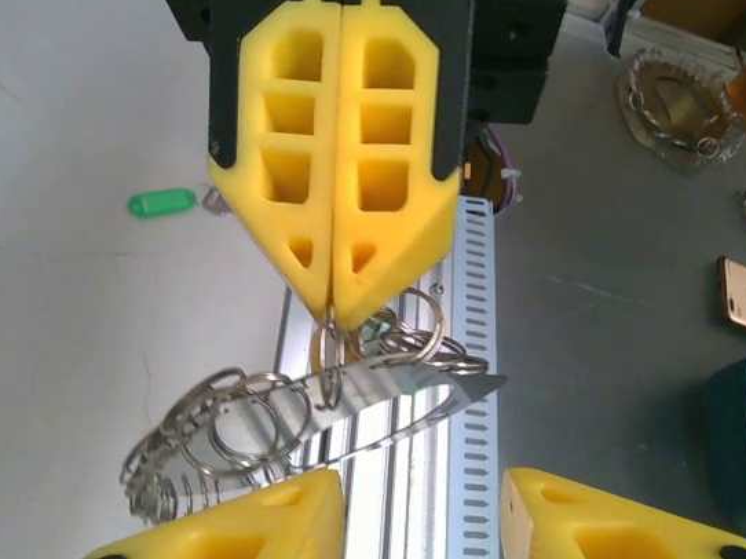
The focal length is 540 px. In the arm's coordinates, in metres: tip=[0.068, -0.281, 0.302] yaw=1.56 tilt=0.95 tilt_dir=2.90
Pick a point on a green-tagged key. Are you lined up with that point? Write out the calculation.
Green-tagged key: at (161, 203)
Spot straight below the gripper: (289, 547)
Gap right in the picture ≈ -0.117 m
Gap up in the picture ≈ 0.234 m
Picture right, in the arm's axes = (cos(yaw), sin(yaw)) = (cos(1.56), sin(1.56)) = (0.011, 1.000)
Picture up, in the arm's axes = (-sin(yaw), cos(yaw)) = (-1.000, 0.011)
Move = gap right × picture right + gap up × picture up = -0.117 × (0.011, 1.000) + 0.234 × (-1.000, 0.011) = (-0.235, -0.114) m
Goal = tip + move = (0.068, -0.281) + (-0.235, -0.114) = (-0.167, -0.395) m
Length of the move = √((-0.235)² + (-0.114)²) = 0.261 m
Lined up (within 0.02 m)? 0.261 ≥ 0.02, so no
